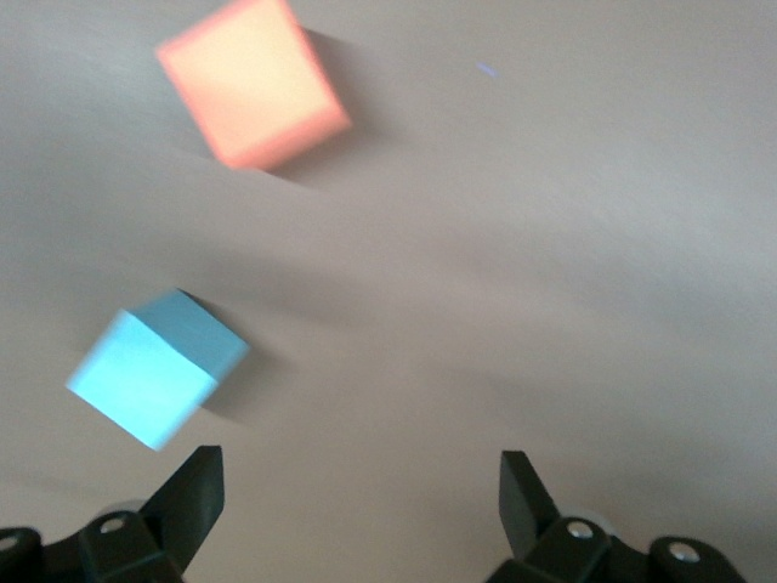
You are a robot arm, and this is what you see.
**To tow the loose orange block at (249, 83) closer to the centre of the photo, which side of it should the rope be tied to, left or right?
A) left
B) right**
B

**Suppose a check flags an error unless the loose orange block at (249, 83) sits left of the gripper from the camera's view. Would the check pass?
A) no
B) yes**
B

